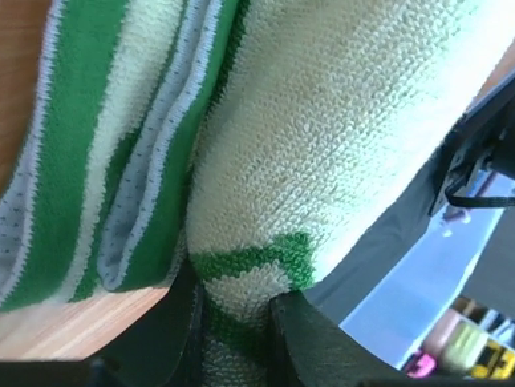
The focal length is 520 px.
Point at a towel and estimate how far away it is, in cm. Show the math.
Position in the image: (268, 41)
Endpoints: (53, 6), (425, 160)
Size in pixels = √((425 − 53)² + (160 − 6)²) = 403 px
True size ≈ 7.8 cm
Depth = focal length × true size ÷ size in pixels = 520 × 7.8 ÷ 403 = 10.1 cm
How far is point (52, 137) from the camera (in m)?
0.098
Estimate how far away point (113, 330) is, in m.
0.166
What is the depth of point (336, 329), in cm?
9.2
